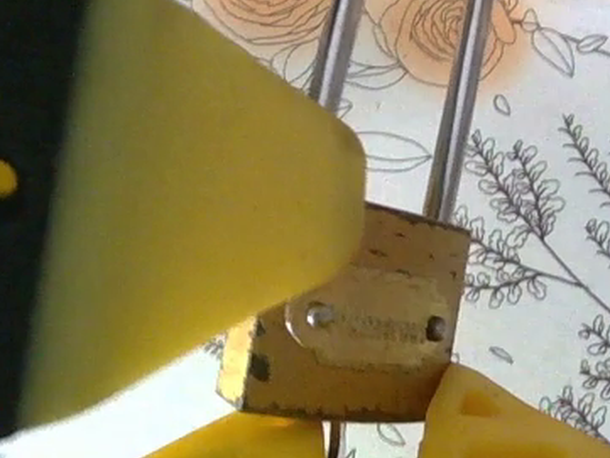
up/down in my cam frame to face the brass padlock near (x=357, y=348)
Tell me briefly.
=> The answer is up.
